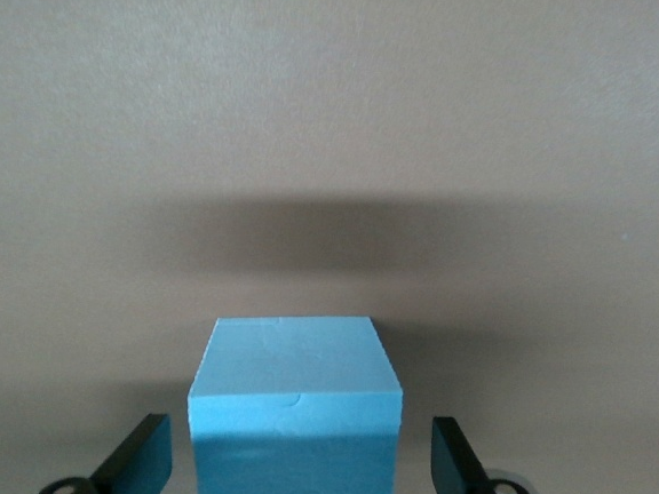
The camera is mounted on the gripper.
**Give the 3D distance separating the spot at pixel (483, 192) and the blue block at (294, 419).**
~11.3 centimetres

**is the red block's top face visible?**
The top face is visible, but the block is light blue, not red.

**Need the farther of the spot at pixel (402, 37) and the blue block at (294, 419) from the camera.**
the spot at pixel (402, 37)

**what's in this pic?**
A light blue block on a plain greyish-brown surface, with two dark gripper fingers at the bottom edge and soft shadows around.

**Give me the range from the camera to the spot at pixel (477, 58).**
~16.4 centimetres

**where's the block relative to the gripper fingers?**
The block sits between the two gripper fingers.

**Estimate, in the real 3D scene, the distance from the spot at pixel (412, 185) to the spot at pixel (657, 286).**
~12.3 centimetres

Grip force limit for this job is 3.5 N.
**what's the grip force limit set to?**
The grip force limit is 3.5 N.

